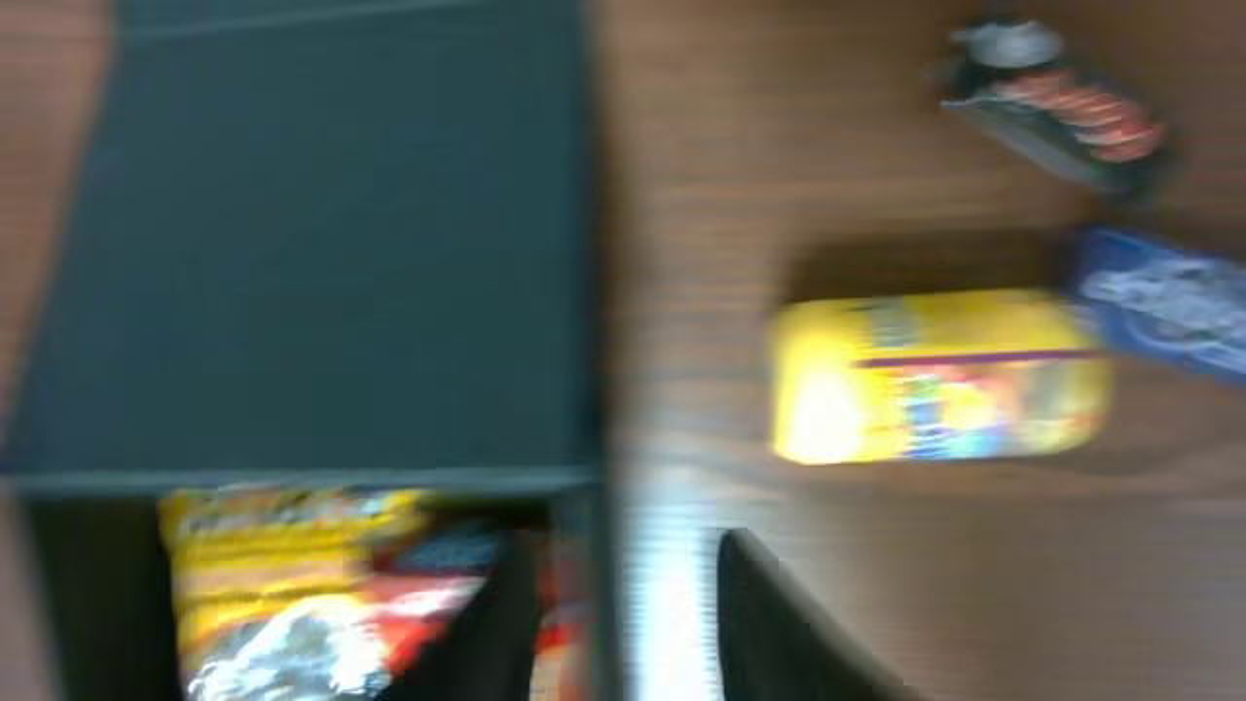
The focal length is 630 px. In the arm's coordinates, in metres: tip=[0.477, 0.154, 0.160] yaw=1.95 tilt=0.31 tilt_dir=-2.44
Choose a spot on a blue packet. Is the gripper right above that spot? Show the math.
Blue packet: at (1169, 314)
Where the gripper would land: (660, 377)
Error right in the image: about 0.176 m
Error up in the image: about 0.032 m
Image right, in the arm's axes = (cos(yaw), sin(yaw)) = (cos(1.95), sin(1.95)) = (-0.370, 0.929)
Image up, in the arm's axes = (-sin(yaw), cos(yaw)) = (-0.929, -0.370)
Move = error right * image right + error up * image up = 0.176 * (-0.370, 0.929) + 0.032 * (-0.929, -0.370) = (-0.095, 0.152) m
New position = tip + move = (0.477, 0.154) + (-0.095, 0.152) = (0.382, 0.306) m
Distance to move = sqrt((-0.095)^2 + 0.152^2) = 0.179 m
Lined up (within 0.02 m)? 0.179 >= 0.02, so no
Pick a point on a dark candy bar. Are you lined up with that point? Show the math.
Dark candy bar: at (1052, 106)
Where the gripper would land: (660, 377)
Error right in the image: about 0.133 m
Error up in the image: about 0.102 m
Image right, in the arm's axes = (cos(yaw), sin(yaw)) = (cos(1.95), sin(1.95)) = (-0.370, 0.929)
Image up, in the arm's axes = (-sin(yaw), cos(yaw)) = (-0.929, -0.370)
Move = error right * image right + error up * image up = 0.133 * (-0.370, 0.929) + 0.102 * (-0.929, -0.370) = (-0.144, 0.086) m
New position = tip + move = (0.477, 0.154) + (-0.144, 0.086) = (0.333, 0.240) m
Distance to move = sqrt((-0.144)^2 + 0.086^2) = 0.168 m
Lined up (within 0.02 m)? 0.168 >= 0.02, so no
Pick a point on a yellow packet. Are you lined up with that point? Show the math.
Yellow packet: at (935, 380)
Where the gripper would land: (660, 377)
Error right in the image: about 0.088 m
Error up in the image: about 0.012 m
Image right, in the arm's axes = (cos(yaw), sin(yaw)) = (cos(1.95), sin(1.95)) = (-0.370, 0.929)
Image up, in the arm's axes = (-sin(yaw), cos(yaw)) = (-0.929, -0.370)
Move = error right * image right + error up * image up = 0.088 * (-0.370, 0.929) + 0.012 * (-0.929, -0.370) = (-0.044, 0.077) m
New position = tip + move = (0.477, 0.154) + (-0.044, 0.077) = (0.433, 0.231) m
Distance to move = sqrt((-0.044)^2 + 0.077^2) = 0.089 m
Lined up (within 0.02 m)? 0.089 >= 0.02, so no
